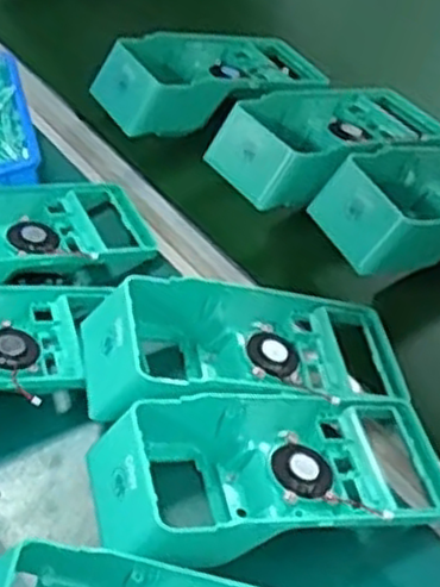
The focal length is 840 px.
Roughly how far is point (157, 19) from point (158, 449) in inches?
24.84

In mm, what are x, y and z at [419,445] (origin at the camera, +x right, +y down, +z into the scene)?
(113, 86, 479)

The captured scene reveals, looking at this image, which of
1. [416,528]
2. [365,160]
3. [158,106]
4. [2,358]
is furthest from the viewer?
[158,106]

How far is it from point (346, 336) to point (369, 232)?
72mm

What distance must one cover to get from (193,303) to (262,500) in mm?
137

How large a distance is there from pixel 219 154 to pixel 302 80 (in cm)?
14.5

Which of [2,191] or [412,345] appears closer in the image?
[412,345]

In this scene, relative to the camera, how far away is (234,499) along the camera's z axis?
1.490 feet

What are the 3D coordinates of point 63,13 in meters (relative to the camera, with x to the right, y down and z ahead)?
(-0.166, -0.294, 0.923)

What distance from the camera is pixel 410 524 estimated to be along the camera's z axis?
437 mm

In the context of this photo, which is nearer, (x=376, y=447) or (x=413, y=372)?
(x=376, y=447)

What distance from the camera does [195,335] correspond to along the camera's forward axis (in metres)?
0.528

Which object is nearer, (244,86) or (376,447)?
(376,447)

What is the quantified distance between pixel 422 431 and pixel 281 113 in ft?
0.954

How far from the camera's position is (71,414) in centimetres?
50.5

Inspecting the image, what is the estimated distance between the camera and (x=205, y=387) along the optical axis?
458mm

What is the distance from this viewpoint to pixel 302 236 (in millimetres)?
624

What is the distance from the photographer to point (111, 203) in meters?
0.621

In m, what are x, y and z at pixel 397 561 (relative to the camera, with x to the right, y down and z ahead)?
(0.092, 0.138, 0.431)

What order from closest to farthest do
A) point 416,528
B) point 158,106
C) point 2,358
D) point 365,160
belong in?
point 416,528 → point 2,358 → point 365,160 → point 158,106

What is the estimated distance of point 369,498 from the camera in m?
0.439

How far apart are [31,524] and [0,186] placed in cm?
25.8

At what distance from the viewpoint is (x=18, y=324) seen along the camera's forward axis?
53.2 cm
